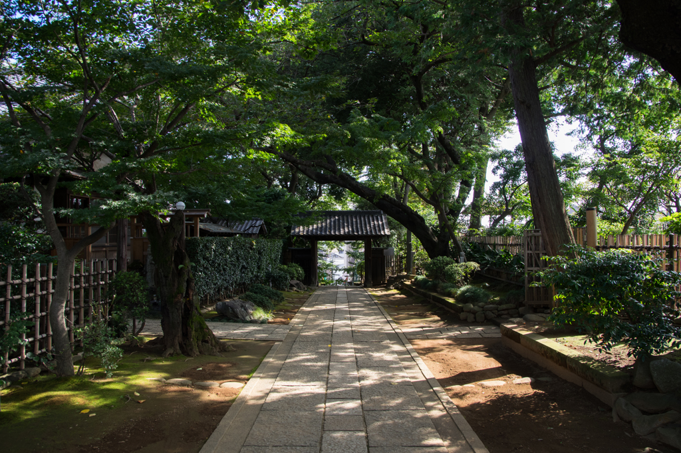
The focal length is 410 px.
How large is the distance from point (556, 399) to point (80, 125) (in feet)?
20.5

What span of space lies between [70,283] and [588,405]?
653cm

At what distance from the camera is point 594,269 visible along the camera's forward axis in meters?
4.46

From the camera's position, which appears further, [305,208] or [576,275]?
[305,208]

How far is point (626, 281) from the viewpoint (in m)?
4.09

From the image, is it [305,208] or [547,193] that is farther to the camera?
[305,208]

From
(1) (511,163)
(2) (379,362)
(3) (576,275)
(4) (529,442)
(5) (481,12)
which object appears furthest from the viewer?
(1) (511,163)

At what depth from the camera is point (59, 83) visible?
553 cm

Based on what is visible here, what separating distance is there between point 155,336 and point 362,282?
21530 mm

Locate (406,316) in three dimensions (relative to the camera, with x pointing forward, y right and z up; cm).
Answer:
(1108, 177, -242)

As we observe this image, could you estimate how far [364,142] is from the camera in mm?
12000

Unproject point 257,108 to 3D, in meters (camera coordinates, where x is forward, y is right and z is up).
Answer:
(9.41, -1.90, 2.69)

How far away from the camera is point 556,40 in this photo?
8.70m

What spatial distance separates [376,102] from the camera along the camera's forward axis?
1483 cm

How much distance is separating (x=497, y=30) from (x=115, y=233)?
13.0 meters

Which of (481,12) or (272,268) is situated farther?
(272,268)

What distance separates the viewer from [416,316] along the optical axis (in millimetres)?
11117

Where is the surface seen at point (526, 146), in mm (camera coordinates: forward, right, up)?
(8414, 3780, 1623)

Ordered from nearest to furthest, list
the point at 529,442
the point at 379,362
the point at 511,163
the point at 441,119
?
1. the point at 529,442
2. the point at 379,362
3. the point at 441,119
4. the point at 511,163

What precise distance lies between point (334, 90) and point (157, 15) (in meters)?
6.51

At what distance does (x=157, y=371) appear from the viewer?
525 cm

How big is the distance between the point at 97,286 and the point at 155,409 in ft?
9.29

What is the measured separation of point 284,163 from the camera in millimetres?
18266
